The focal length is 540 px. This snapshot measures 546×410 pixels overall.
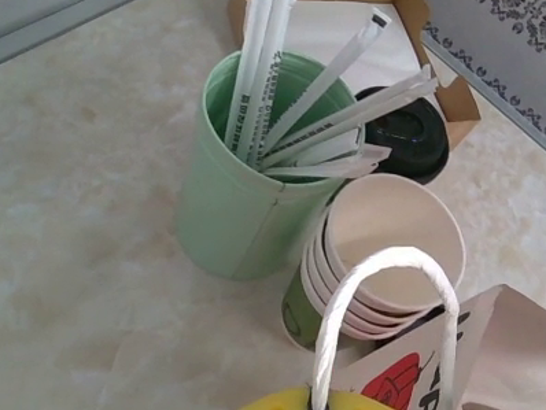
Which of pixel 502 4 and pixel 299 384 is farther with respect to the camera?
pixel 502 4

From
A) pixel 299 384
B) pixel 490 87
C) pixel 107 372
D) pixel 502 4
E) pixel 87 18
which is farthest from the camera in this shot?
pixel 490 87

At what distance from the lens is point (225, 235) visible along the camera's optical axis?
378 millimetres

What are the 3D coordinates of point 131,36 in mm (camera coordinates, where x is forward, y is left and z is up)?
(535, 136, 162)

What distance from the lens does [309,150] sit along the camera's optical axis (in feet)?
1.176

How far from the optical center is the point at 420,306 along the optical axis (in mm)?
301

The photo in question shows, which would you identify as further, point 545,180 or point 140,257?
point 545,180

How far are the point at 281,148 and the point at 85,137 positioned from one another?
0.183m

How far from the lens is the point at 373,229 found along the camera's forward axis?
0.329 meters

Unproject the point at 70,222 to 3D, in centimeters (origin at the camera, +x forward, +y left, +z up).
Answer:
(43.1, 15.7, -1.4)

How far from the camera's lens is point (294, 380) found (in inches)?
16.31

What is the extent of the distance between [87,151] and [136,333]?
0.532 ft

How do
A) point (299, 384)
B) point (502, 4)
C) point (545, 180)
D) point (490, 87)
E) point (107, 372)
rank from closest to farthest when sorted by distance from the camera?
point (107, 372)
point (299, 384)
point (545, 180)
point (502, 4)
point (490, 87)

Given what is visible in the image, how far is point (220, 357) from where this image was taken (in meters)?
0.409

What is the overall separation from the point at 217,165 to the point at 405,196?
0.117m

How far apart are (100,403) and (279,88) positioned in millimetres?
250

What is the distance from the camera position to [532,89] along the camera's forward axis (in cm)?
66.8

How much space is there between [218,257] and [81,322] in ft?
0.356

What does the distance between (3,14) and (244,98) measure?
0.279 metres

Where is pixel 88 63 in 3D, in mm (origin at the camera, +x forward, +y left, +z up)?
(508, 167, 128)

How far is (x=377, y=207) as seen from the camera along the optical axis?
0.331m

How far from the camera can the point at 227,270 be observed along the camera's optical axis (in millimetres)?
426

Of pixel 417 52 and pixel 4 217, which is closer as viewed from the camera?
pixel 4 217
